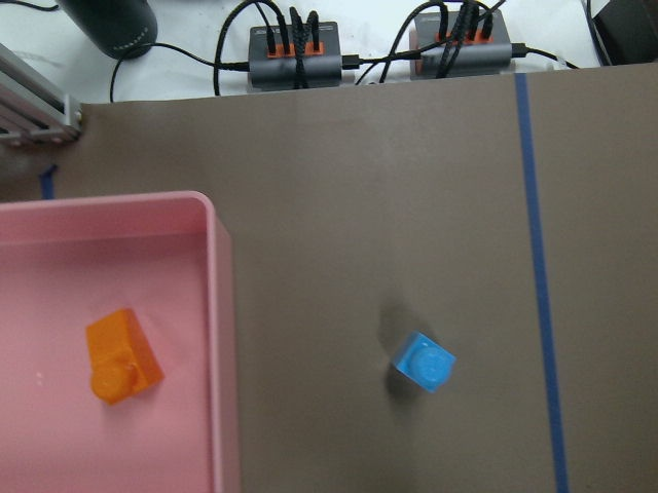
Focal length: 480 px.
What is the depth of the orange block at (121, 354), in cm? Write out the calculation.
True size ≈ 4.5 cm
Edges: (92, 369), (147, 342)
Size in the image = sqrt((147 - 92)^2 + (369 - 342)^2) = 61 px
Depth = focal length * true size / size in the image = 480 * 4.5 / 61 = 35.4 cm
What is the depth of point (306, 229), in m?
0.394
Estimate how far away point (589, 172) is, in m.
0.400
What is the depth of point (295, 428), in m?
0.376
